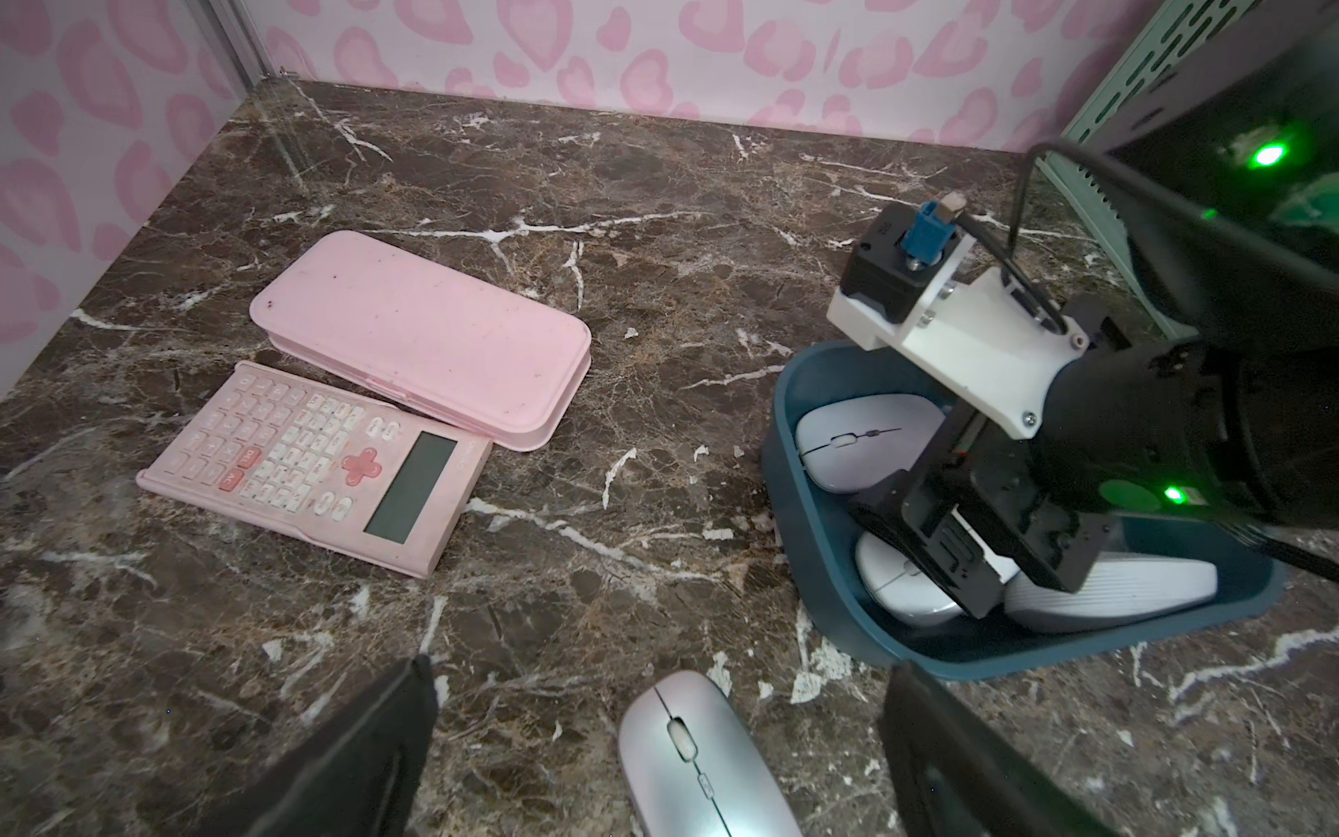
Q1. farther from camera: the white mouse located at [862, 440] or the silver mouse located at [694, 768]?
A1. the white mouse

Q2. For the log: distance between the pink case located at [443, 341] and the silver mouse located at [694, 768]?
A2. 0.251 meters

Q3. Not the length, the width: how wide is the pink calculator located at [300, 457]?
A3. 0.082 meters

Q4. Would a ruler show the pink case located at [443, 341] as wider than 0.06 meters? Write 1 for yes and 0 for no.
A4. 1

Q5. i need the depth for the pink case located at [443, 341]
A5. 0.288 meters

Q6. how far is the white mouse located at [862, 440] from the pink calculator located at [300, 457] in real life
A6. 0.321 meters

Q7. Give me a length estimate for the pink calculator located at [300, 457].
A7. 0.161 meters

Q8. What's the end-to-end length of the pink case located at [443, 341]?
A8. 0.204 meters

